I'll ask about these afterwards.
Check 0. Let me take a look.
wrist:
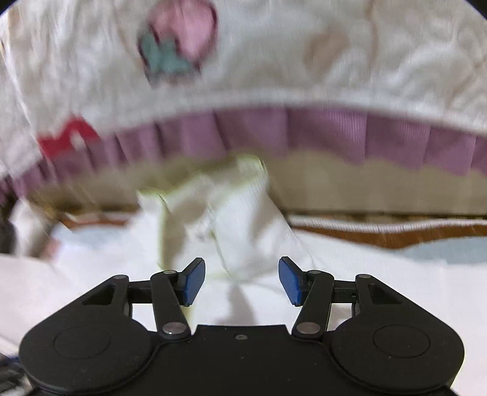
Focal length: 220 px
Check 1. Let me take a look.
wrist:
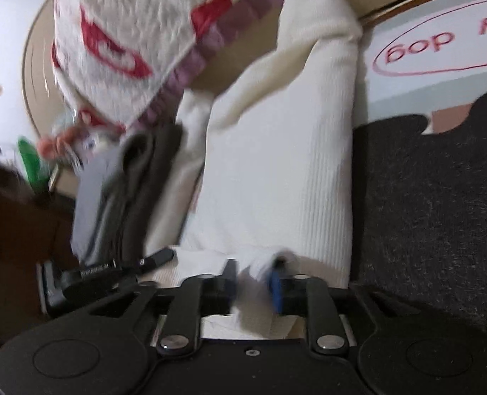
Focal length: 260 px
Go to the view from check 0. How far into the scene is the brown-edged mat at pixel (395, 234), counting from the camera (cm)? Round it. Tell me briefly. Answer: The camera is 18 centimetres from the brown-edged mat at pixel (395, 234).
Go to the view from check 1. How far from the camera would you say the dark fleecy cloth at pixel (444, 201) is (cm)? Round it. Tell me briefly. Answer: Roughly 13 centimetres from the viewpoint.
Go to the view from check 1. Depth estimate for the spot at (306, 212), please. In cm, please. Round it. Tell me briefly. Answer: 18 centimetres or so.
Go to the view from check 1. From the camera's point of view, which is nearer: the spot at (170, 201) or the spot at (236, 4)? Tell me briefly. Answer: The spot at (236, 4) is nearer the lens.
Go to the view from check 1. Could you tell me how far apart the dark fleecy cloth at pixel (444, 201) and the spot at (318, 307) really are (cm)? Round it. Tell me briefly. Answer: The distance is about 12 centimetres.
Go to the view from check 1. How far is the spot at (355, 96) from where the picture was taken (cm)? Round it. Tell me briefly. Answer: Looks like 24 centimetres.
